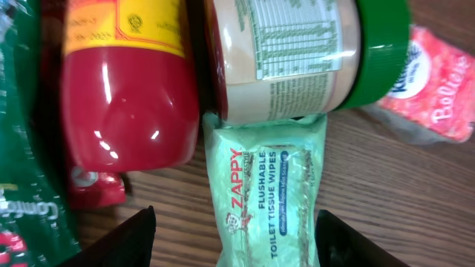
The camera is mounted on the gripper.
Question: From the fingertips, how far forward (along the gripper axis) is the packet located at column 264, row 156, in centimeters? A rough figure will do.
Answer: 4cm from the fingertips.

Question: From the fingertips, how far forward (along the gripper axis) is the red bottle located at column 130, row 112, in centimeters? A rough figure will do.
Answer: 2cm from the fingertips.

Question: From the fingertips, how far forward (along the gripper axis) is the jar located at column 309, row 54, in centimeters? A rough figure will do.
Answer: 3cm from the fingertips.

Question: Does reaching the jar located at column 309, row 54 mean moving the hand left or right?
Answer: Hmm, right.

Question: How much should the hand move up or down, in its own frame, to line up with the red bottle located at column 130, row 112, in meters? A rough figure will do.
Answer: Move the gripper 0.04m up.

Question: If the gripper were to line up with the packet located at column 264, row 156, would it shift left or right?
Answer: The packet located at column 264, row 156? right.

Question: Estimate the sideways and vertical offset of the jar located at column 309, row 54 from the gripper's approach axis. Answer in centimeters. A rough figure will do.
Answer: It's 3cm right and 6cm up in the gripper's frame.

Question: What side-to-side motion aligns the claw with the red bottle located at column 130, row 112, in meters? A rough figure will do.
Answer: Around 0.04m left.

